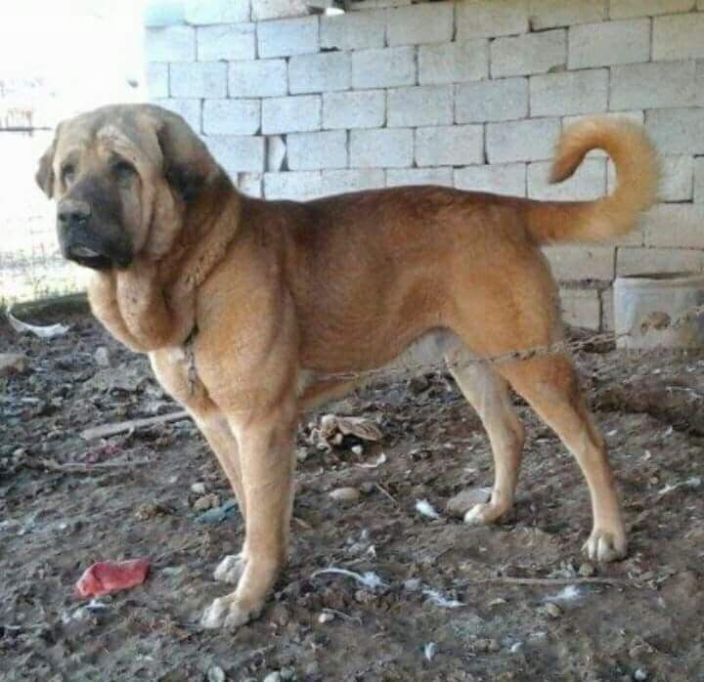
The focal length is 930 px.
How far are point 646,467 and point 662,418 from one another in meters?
1.11

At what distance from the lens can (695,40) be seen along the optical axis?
746 centimetres

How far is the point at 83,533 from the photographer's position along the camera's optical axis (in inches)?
169

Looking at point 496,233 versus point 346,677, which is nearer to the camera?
point 346,677

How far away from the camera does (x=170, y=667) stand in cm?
315

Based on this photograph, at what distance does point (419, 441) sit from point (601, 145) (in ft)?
7.42

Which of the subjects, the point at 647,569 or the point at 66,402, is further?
the point at 66,402

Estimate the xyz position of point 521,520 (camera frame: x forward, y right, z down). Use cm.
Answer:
(426, 77, 82)

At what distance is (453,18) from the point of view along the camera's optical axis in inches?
335

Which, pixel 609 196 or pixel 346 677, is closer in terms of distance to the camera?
pixel 346 677

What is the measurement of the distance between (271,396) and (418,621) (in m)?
0.97

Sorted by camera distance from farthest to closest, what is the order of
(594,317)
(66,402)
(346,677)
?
(594,317) → (66,402) → (346,677)

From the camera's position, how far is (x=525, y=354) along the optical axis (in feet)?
11.8

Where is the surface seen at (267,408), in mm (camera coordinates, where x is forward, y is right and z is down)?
(3383, -306, 246)

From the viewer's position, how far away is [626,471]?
185 inches

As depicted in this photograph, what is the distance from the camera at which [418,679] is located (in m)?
3.02

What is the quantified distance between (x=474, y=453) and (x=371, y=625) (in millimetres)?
1910

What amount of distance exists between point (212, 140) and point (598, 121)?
6.74m

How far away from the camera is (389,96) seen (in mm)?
8930

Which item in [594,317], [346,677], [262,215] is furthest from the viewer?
[594,317]

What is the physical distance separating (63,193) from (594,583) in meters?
2.42

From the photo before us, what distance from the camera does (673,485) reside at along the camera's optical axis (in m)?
4.49

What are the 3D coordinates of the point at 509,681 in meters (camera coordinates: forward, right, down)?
(2.96, 0.50, 1.08)
